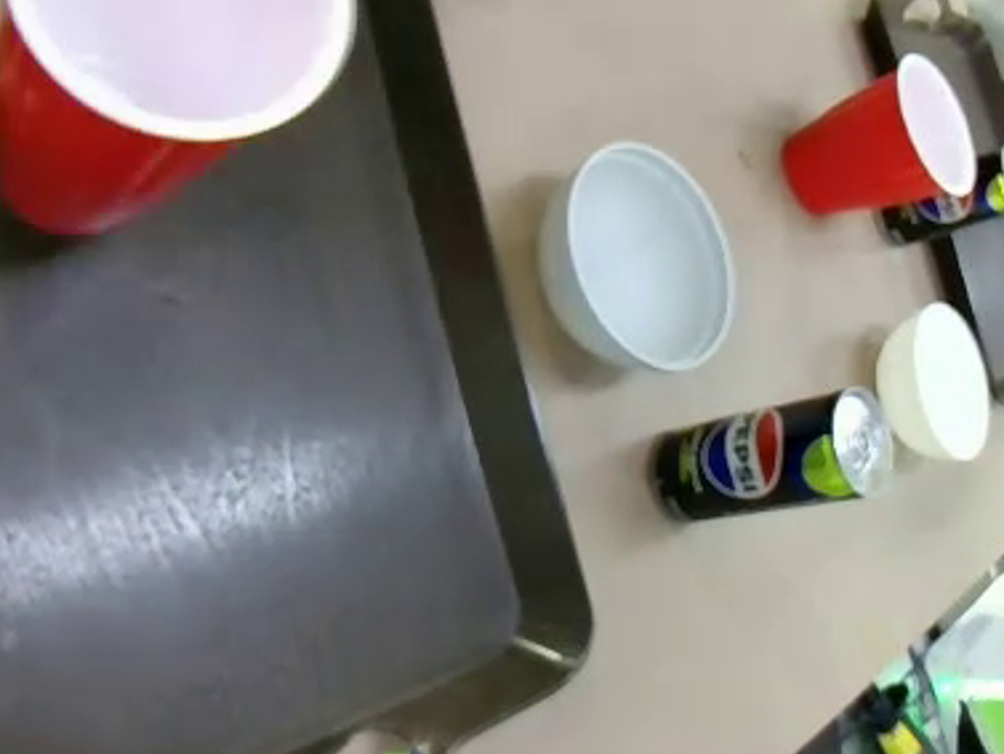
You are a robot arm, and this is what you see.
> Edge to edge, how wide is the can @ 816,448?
4.7 cm.
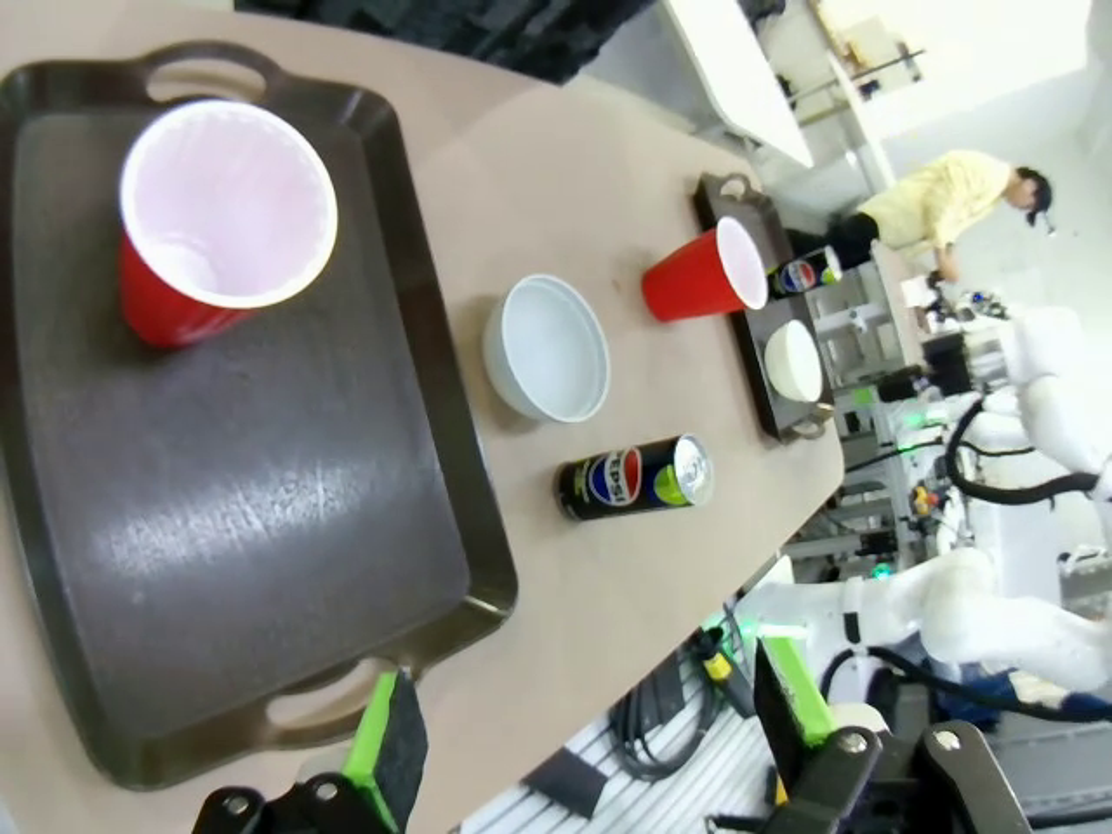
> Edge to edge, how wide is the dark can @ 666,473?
4.6 cm.
